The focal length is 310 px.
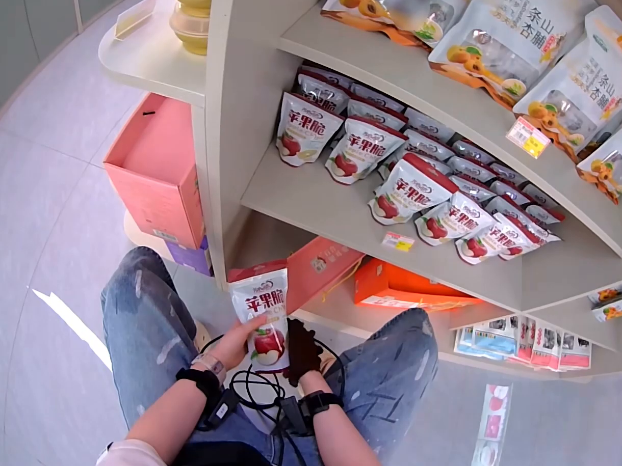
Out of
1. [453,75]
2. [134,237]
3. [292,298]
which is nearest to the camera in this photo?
[453,75]

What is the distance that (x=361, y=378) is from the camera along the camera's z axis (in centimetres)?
51.0

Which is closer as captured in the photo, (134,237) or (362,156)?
(362,156)

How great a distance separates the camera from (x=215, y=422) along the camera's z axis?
406 mm

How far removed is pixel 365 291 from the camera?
911 millimetres

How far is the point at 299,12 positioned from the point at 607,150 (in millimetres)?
598

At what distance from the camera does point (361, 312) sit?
98.3cm

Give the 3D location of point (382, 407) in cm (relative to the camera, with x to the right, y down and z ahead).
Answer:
(11.2, 29.1, 45.5)

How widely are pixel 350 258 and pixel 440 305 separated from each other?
0.351m

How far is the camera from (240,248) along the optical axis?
919mm

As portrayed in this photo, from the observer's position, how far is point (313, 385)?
0.469m

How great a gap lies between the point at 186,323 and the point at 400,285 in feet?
1.707

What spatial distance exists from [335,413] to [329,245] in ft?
1.470

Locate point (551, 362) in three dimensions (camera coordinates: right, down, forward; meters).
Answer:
(0.996, 0.542, 0.946)

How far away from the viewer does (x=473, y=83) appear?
0.410m

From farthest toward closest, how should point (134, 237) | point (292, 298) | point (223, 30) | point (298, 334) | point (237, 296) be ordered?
1. point (134, 237)
2. point (292, 298)
3. point (298, 334)
4. point (237, 296)
5. point (223, 30)

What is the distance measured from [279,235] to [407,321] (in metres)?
0.444

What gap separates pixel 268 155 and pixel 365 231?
27.1cm

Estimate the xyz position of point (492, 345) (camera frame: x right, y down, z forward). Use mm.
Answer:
(625, 392, 907)

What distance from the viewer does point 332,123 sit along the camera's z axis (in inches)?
22.33

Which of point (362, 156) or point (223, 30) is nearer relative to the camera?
point (223, 30)

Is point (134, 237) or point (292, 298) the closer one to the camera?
point (292, 298)

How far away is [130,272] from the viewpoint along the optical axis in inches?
17.56
